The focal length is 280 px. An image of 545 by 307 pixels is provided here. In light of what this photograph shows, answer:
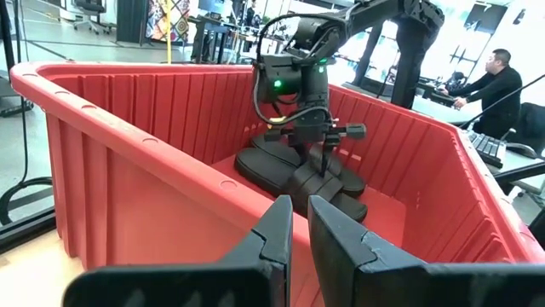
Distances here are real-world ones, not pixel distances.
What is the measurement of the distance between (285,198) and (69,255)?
0.330 metres

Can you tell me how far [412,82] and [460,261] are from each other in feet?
1.527

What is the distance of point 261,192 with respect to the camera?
0.524m

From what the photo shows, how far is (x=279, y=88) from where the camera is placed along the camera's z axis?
442 mm

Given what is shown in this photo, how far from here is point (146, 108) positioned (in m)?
0.375

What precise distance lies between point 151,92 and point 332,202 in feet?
1.178

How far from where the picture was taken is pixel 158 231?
0.701 feet

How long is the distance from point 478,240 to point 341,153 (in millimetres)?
455

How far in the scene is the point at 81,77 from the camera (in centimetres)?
28.6

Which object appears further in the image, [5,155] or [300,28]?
[5,155]

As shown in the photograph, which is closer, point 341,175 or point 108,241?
point 108,241

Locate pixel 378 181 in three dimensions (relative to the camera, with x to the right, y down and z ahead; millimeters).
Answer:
(244, 58, 648)

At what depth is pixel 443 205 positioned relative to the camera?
1.210ft

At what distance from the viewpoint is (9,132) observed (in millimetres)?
1975

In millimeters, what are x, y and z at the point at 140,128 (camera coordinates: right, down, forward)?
(-185, -39, 379)

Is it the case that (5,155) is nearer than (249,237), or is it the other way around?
(249,237)

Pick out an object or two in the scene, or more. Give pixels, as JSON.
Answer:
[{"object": "person", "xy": [493, 77]}]

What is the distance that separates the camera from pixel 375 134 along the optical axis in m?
0.625
